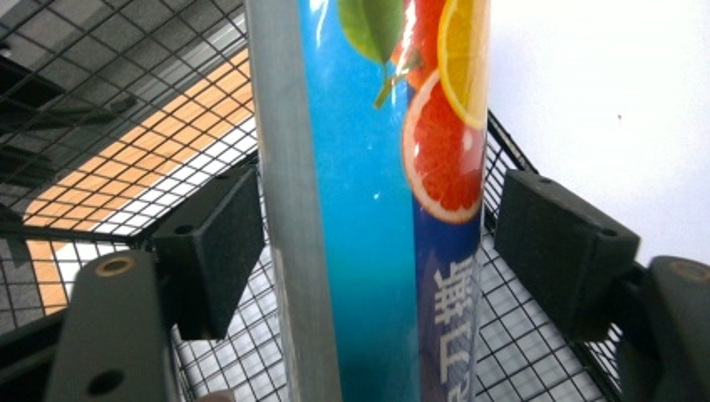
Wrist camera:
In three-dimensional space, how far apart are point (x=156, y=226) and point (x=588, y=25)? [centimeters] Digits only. 29.4
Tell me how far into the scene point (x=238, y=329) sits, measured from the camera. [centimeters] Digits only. 22.1
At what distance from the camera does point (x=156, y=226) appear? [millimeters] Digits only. 247
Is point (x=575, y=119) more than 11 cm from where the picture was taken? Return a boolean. true
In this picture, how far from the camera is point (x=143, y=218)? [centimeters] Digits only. 24.4
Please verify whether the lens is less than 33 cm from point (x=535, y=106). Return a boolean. true
